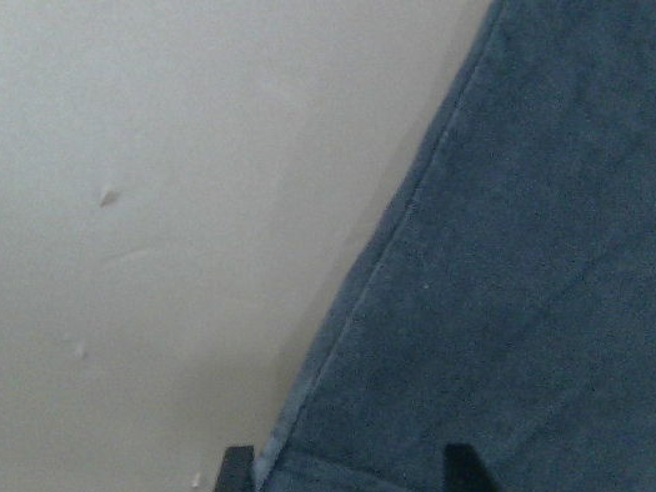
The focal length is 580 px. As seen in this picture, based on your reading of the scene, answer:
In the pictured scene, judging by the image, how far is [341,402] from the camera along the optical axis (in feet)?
0.631

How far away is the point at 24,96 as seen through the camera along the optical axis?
0.173 meters

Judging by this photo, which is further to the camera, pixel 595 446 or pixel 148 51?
pixel 595 446

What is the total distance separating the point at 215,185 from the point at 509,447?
0.445 ft

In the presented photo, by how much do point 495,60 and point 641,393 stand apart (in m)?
0.131

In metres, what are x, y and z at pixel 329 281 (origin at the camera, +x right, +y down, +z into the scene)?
(0.000, 0.012, 0.196)

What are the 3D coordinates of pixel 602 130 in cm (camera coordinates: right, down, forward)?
(9.7, -4.1, 21.1)

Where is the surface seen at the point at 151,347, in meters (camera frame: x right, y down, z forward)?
(-0.057, 0.033, 0.184)

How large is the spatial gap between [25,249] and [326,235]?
0.310 ft

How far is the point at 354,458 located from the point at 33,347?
4.29 inches

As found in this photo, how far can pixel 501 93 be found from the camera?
20.4 cm

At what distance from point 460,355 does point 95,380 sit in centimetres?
12.0

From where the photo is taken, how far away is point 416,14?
0.202m

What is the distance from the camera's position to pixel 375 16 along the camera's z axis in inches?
7.84

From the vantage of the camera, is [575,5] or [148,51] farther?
[575,5]

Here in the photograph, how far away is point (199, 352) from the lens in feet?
0.615

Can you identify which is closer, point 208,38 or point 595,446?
point 208,38

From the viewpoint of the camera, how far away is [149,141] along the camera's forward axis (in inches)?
7.15

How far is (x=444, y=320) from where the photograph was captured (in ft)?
0.651

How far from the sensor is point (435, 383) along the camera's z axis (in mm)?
198

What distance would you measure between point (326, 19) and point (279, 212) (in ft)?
0.217
